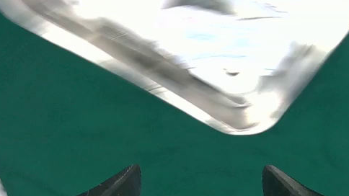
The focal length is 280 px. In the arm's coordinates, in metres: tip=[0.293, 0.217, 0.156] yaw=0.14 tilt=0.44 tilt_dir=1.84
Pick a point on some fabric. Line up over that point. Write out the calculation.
Fabric: at (76, 133)
Spot straight below the gripper: (210, 94)
Offset right in the picture ≈ -0.147 m
Offset up in the picture ≈ -0.049 m
Picture right, in the arm's axes = (cos(yaw), sin(yaw)) = (cos(0.14), sin(0.14)) = (0.990, 0.140)
Picture up, in the arm's axes = (-sin(yaw), cos(yaw)) = (-0.140, 0.990)
Move = offset right × picture right + offset up × picture up = -0.147 × (0.990, 0.140) + (-0.049) × (-0.140, 0.990) = (-0.139, -0.069) m
Goal = tip + move = (0.293, 0.217) + (-0.139, -0.069) = (0.154, 0.148) m
Distance to move = √((-0.139)² + (-0.069)²) = 0.155 m
Lined up already (within 0.02 m)? 0.155 ≥ 0.02, so no
